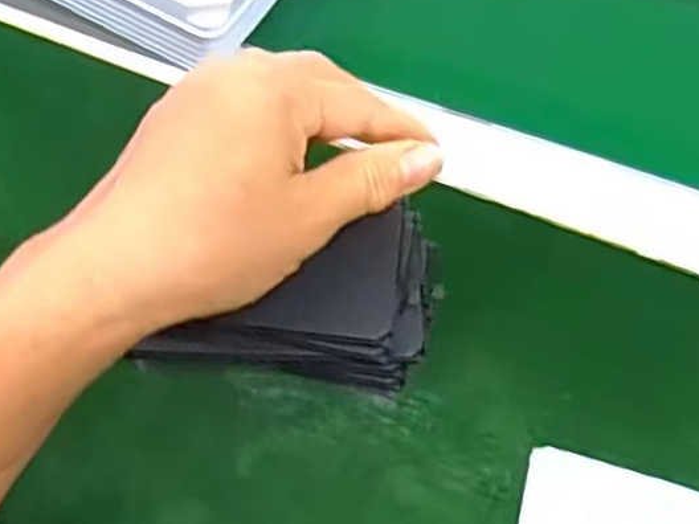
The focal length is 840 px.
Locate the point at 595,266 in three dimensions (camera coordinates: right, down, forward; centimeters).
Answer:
(9.5, 0.0, 34.5)

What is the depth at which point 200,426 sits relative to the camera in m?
0.309

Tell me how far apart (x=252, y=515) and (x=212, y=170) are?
12.2cm

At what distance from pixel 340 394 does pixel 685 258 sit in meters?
0.146

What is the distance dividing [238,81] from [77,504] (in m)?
0.150

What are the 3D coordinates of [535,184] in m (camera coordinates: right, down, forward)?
(0.078, -0.034, 0.365)

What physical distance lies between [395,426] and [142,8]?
225 millimetres

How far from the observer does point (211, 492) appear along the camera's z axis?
0.294 m

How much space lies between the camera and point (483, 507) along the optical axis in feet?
0.953

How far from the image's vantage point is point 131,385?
1.026ft

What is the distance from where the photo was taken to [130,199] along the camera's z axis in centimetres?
23.6

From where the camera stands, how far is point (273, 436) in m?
0.307

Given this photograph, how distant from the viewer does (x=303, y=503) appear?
0.957ft

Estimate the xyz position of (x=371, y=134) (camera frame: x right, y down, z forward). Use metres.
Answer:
(0.007, -0.044, 0.282)

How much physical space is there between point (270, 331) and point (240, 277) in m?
0.050

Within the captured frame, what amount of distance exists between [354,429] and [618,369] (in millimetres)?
99

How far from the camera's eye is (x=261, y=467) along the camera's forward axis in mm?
300

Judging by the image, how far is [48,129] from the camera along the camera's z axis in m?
0.411
